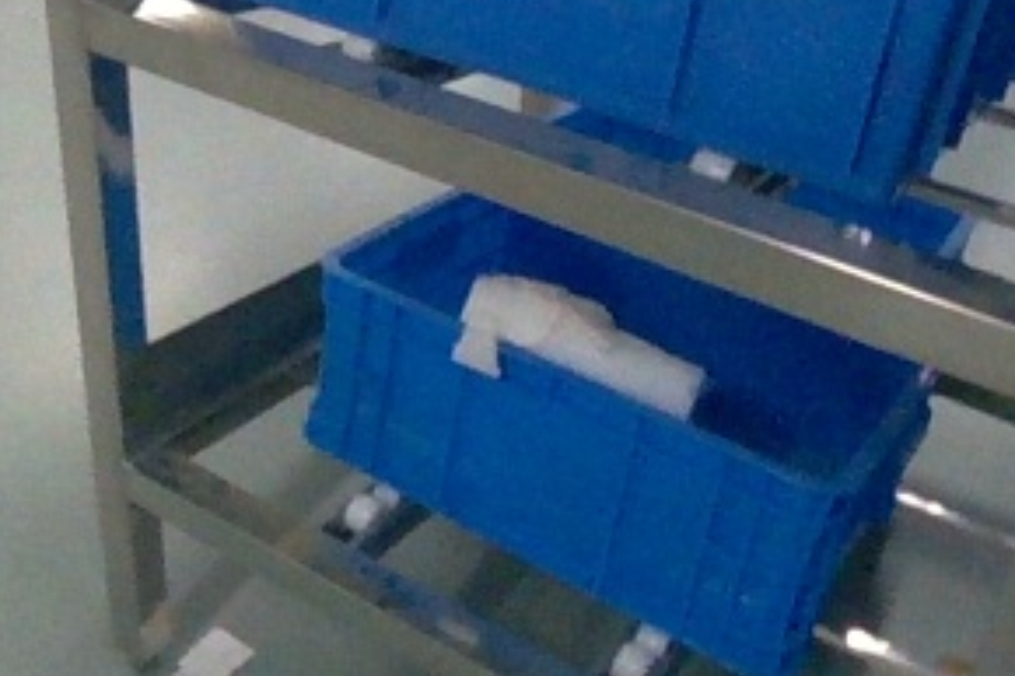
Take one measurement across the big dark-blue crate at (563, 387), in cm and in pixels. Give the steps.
Actual span ~ 41.4 cm
Edge pixels: (328, 270), (857, 534)
Apparent span = sqrt((857 - 328)**2 + (534 - 270)**2) = 591 px
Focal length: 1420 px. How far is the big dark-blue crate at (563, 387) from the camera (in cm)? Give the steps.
Depth = focal length * actual span / apparent span = 1420 * 41.4 / 591 = 99.5 cm
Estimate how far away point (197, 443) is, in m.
1.195
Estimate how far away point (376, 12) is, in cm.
85.0
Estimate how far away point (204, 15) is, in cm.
91.2
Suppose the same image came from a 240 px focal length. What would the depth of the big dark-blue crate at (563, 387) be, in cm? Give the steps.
Depth = focal length * actual span / apparent span = 240 * 41.4 / 591 = 16.8 cm
